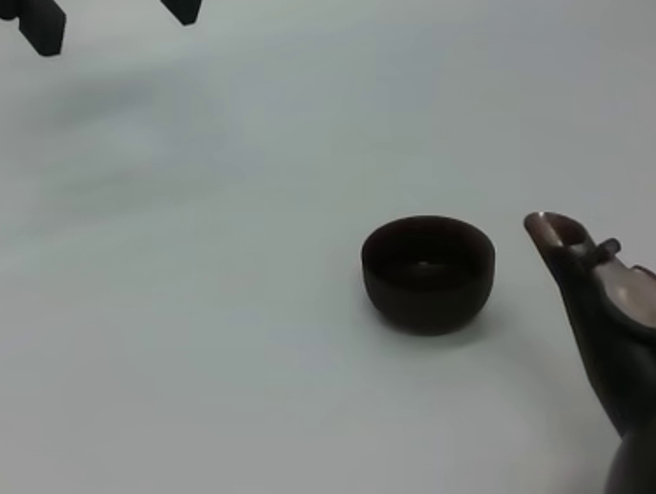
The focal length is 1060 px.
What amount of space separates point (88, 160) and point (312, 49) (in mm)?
171

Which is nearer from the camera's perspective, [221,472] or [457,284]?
[221,472]

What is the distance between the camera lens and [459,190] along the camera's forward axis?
1.642 ft

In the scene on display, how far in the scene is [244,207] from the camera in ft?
1.620

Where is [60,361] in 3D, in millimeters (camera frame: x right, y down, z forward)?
(-103, 44, 407)

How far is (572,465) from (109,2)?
492 mm

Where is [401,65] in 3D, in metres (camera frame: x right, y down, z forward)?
(0.043, -0.106, 0.615)

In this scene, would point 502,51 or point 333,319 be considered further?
point 502,51

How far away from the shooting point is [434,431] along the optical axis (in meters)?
0.370

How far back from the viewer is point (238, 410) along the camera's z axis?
38.1 cm

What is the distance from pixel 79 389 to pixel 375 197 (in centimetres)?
17.2

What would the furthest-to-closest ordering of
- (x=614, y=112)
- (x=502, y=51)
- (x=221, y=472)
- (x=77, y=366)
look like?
(x=502, y=51)
(x=614, y=112)
(x=77, y=366)
(x=221, y=472)

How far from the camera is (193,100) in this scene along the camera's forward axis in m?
0.589

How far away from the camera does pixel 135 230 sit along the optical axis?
0.481 metres

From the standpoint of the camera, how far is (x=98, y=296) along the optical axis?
17.33 inches

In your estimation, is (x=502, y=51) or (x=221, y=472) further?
(x=502, y=51)

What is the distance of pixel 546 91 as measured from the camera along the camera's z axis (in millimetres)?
580

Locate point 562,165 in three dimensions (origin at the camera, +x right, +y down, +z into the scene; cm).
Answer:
(11.3, -3.9, 51.5)

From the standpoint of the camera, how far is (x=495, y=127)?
1.804 feet

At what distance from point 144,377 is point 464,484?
12.5cm

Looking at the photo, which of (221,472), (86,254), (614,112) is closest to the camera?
(221,472)

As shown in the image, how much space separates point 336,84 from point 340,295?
198 mm

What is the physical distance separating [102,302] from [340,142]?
16.4cm
